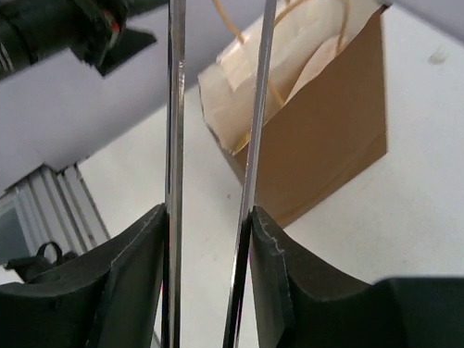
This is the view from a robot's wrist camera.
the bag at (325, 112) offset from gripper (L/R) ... right by 119 millimetres
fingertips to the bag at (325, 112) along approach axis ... 228 millimetres
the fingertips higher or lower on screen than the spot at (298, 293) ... higher
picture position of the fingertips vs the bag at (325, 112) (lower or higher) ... lower
